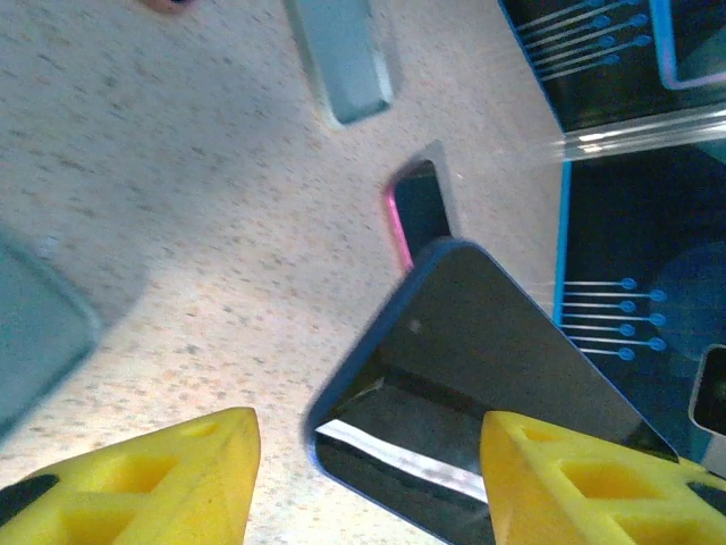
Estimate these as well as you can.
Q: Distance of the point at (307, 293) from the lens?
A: 26.4 centimeters
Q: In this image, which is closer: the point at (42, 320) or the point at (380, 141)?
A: The point at (42, 320)
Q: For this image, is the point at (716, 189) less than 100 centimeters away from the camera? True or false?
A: True
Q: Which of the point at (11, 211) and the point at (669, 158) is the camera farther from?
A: The point at (669, 158)
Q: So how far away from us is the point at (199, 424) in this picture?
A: 8.1 centimeters
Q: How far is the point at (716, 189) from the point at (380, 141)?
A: 61.6 centimeters
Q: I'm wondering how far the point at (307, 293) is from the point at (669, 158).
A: 71.6 centimeters
